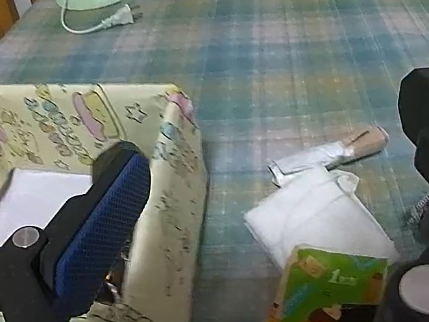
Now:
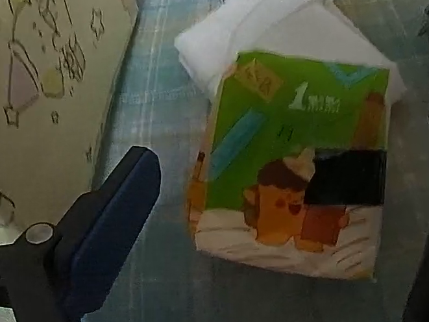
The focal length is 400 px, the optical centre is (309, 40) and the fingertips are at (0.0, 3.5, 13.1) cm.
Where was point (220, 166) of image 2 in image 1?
[288, 311]
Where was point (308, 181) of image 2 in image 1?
[336, 320]
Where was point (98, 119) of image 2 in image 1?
[195, 268]
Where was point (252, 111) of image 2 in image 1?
[307, 284]
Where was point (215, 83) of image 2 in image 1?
[278, 254]
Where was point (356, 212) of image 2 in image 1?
out of view
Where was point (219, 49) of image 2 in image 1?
[277, 226]
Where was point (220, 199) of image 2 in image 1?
out of view
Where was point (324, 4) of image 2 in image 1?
[350, 196]
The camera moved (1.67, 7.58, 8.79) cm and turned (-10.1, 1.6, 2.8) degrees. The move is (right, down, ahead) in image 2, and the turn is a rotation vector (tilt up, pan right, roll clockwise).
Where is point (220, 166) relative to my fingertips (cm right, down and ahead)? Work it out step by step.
Match in image 1: (288, 311)
Lens distortion: noticeable, but triangulation still works here
Corrected for the turn = (288, 311) rotated by (10.1, -1.6, -2.8) degrees = (290, 219)
Shift in x = 290 - 220 = 70 px
Pixels from centre = 290 - 309 = -19 px
Depth = (focal length · move right - pixels from centre · move ahead) / shift = (400 · 1.67 - (-19) · 8.79) / 70 = (668 - (-167.01)) / 70 = 835.01 / 70 = 11.9 cm
Right of the camera ≈ -2.8 cm
Down from the camera ≈ 3.9 cm
From the fingertips = (right, down, depth) - fingertips = (-2.8, 3.9, 11.9) - (0.0, 3.5, 13.1) = (-2.8, 0.4, -1.2) cm
If I closed now, would that point be between the fingertips? maybe
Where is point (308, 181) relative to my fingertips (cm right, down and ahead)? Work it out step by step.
Match in image 1: (336, 320)
Lens distortion: too large to triangulate
Estimated depth ≈ 11.7 cm
Right of the camera ≈ 0.0 cm
Down from the camera ≈ 4.3 cm
From the fingertips = (right, down, depth) - fingertips = (0.0, 4.3, 11.7) - (0.0, 3.5, 13.1) = (0.0, 0.8, -1.4) cm
If I closed now, would that point be between the fingertips? yes
